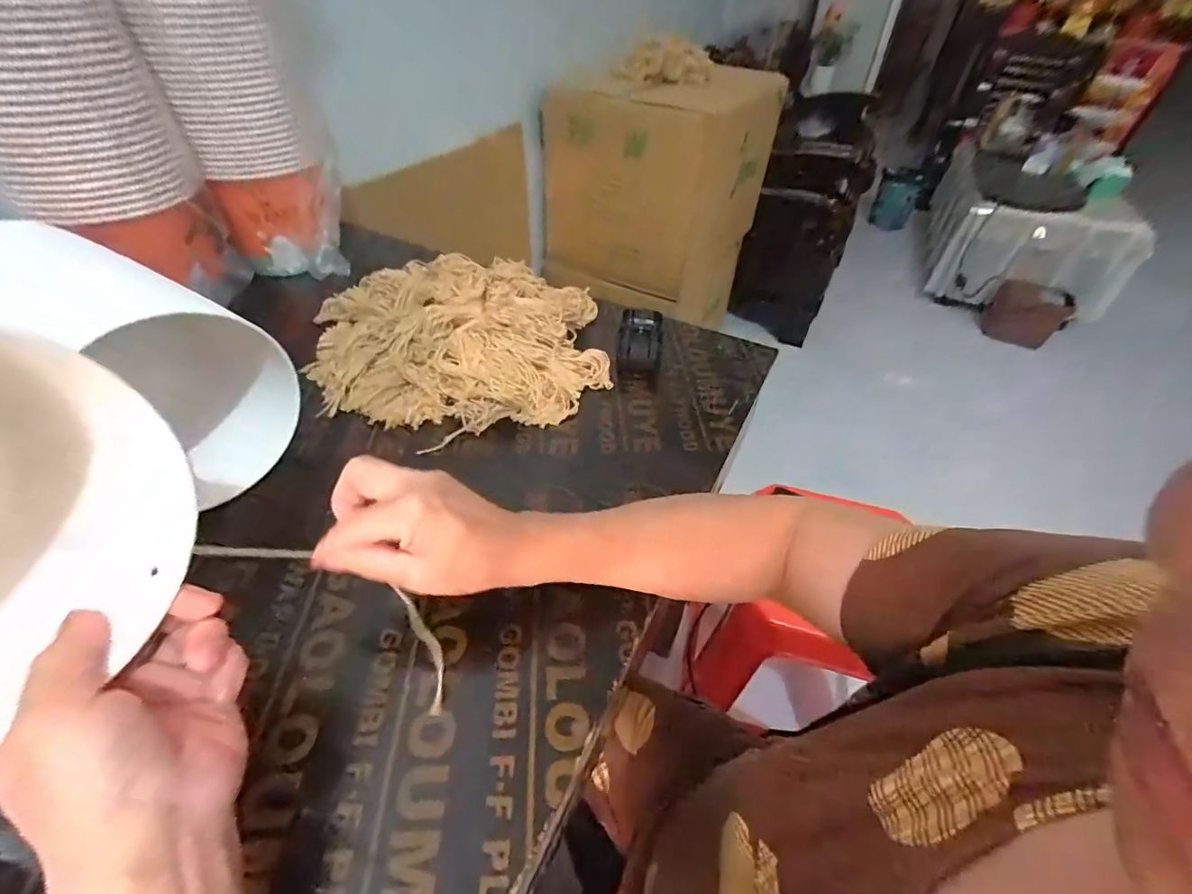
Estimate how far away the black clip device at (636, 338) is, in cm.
61.5
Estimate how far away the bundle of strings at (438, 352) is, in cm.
56.1
